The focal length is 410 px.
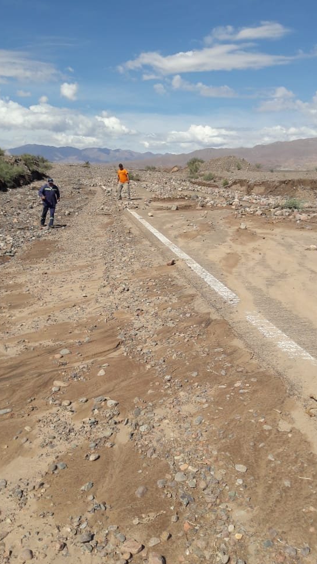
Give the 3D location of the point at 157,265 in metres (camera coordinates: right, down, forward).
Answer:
(-0.02, -0.30, 7.52)

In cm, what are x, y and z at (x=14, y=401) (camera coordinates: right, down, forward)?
(-129, 107, 364)

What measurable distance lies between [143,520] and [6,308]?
14.0ft

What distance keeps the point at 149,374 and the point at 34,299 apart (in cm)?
310

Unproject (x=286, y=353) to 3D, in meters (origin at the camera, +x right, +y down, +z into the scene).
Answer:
(1.21, 0.67, 3.87)

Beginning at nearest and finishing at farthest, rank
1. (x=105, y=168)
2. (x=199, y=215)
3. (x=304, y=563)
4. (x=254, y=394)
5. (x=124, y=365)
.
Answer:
1. (x=304, y=563)
2. (x=254, y=394)
3. (x=124, y=365)
4. (x=199, y=215)
5. (x=105, y=168)

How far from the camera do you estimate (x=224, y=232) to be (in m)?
10.2

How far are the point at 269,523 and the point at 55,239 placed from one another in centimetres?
986

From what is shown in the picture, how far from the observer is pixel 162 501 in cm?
246

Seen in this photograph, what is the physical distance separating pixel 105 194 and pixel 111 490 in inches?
878

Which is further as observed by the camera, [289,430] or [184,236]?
[184,236]

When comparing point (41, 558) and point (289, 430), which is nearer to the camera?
point (41, 558)

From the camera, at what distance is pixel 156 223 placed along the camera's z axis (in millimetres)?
12282

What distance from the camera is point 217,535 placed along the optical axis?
219 centimetres

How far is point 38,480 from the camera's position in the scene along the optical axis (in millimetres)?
2717

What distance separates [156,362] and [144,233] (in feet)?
23.2

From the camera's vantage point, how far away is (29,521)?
2.40m

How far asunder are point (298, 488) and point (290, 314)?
265 centimetres

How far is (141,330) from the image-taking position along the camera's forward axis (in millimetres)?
4839

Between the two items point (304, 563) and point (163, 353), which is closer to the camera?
point (304, 563)

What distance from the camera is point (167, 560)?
210 centimetres

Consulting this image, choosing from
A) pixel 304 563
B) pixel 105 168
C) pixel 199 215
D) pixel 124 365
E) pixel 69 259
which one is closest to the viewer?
pixel 304 563

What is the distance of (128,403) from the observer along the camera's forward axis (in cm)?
345
